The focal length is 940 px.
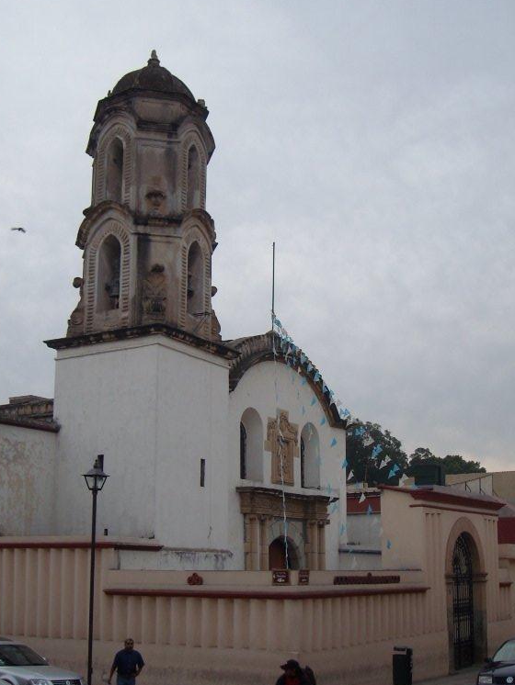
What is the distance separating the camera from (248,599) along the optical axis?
59.5ft

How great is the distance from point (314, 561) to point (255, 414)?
5282 mm

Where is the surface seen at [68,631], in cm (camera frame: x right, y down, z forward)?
(-414, 634, 2047)

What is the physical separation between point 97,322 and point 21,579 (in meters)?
7.31

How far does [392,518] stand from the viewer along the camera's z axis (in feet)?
75.5

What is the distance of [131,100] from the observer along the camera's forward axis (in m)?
27.4

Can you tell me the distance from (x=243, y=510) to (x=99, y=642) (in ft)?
24.7

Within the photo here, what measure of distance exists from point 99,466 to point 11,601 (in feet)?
17.7

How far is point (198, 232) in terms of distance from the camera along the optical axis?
27.0 meters

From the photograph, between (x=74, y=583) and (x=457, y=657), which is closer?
(x=74, y=583)

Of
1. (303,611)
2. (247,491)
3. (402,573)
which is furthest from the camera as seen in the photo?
(247,491)

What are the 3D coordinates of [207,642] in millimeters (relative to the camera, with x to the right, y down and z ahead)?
(-997, 5968, 18529)

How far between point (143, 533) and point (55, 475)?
3.48 m

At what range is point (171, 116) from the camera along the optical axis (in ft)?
90.2

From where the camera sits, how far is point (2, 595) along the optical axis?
21.9 metres

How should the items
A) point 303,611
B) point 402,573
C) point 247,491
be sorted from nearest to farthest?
1. point 303,611
2. point 402,573
3. point 247,491

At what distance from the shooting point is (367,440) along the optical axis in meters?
28.4

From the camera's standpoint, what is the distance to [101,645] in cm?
1988

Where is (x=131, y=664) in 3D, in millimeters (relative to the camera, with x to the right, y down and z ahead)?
(-2111, 5417, 15666)

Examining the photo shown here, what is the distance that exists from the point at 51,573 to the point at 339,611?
660 cm

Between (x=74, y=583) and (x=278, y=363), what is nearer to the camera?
(x=74, y=583)

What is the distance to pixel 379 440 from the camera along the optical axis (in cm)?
7761
